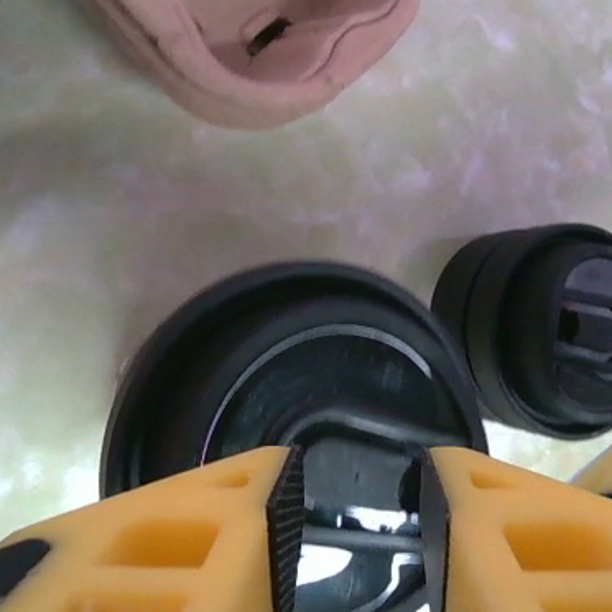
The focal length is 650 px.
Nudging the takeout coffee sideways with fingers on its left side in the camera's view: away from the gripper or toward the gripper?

away from the gripper

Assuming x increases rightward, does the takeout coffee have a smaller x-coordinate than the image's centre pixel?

no

